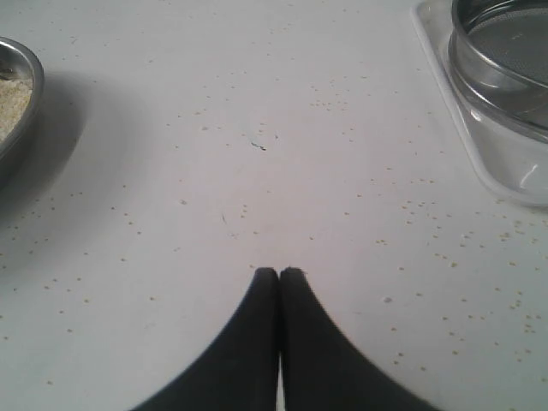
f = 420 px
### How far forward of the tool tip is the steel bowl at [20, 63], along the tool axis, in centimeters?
27.7 centimeters

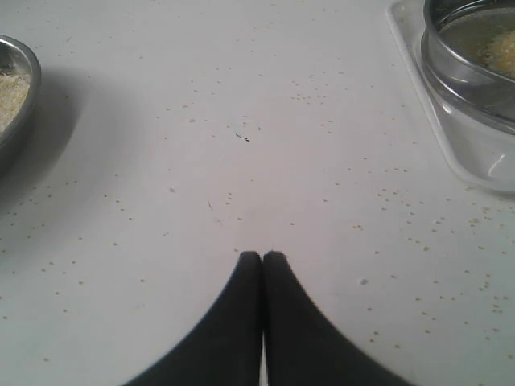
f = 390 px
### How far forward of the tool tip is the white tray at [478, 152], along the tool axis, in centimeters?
18.4 centimeters

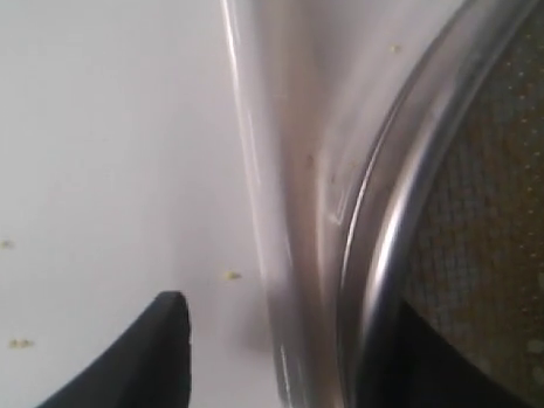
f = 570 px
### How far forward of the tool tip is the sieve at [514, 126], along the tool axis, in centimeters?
2.3 centimeters

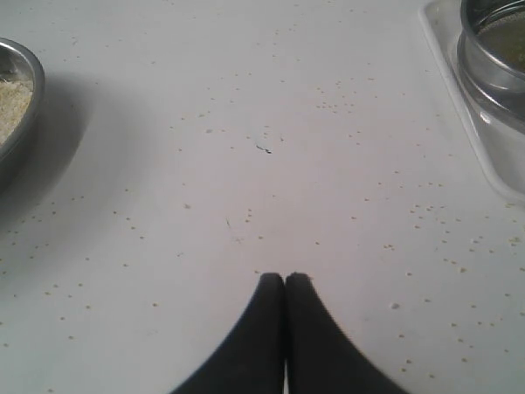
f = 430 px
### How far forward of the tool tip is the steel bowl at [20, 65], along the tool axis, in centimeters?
27.7 centimeters

